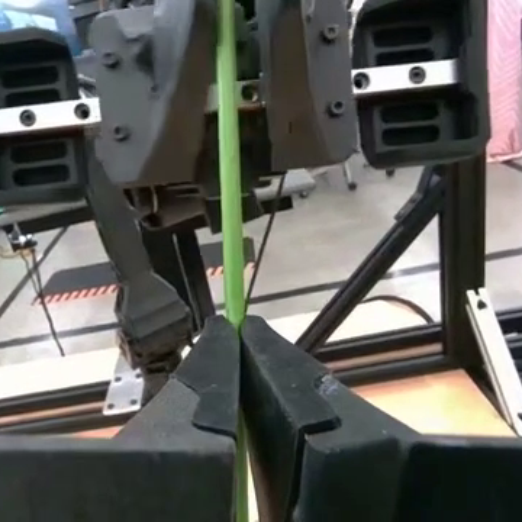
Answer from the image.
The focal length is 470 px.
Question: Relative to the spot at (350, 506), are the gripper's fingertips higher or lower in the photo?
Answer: higher

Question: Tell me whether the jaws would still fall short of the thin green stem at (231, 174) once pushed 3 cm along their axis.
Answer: no

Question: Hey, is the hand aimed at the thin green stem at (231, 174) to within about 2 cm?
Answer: no

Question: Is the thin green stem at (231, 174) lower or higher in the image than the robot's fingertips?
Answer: higher

